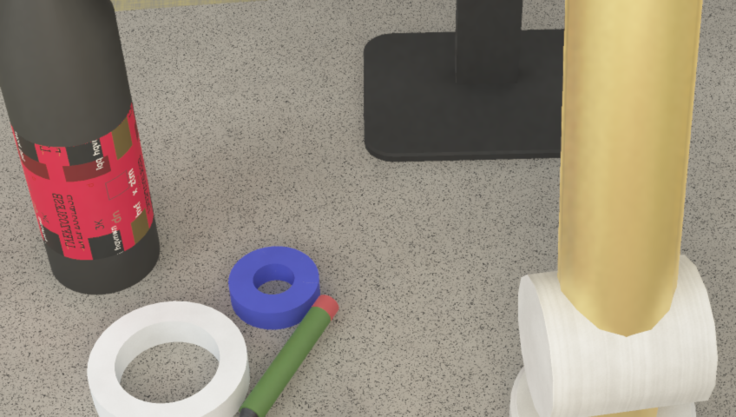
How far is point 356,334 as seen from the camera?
1.029 meters

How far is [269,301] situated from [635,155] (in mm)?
361

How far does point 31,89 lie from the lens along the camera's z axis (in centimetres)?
92.0

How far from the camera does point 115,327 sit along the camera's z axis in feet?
3.308

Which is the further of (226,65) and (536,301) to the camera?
(226,65)

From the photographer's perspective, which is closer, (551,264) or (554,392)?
(554,392)

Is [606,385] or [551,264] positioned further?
[551,264]

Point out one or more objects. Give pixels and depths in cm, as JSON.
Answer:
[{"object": "monitor", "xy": [465, 89], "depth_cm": 121.3}]

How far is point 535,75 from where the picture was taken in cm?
122.5

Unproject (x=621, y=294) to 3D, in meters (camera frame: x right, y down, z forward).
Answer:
(0.152, 0.052, 0.820)

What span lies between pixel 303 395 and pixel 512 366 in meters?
0.155

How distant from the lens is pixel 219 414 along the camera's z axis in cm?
96.1

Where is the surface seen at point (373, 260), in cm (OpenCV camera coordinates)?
(0.4, 4.1, 108.3)

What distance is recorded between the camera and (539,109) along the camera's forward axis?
1192mm

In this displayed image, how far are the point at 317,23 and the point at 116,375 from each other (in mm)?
453

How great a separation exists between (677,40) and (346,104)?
0.521m

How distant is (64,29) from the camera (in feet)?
2.949

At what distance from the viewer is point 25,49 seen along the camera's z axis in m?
0.900
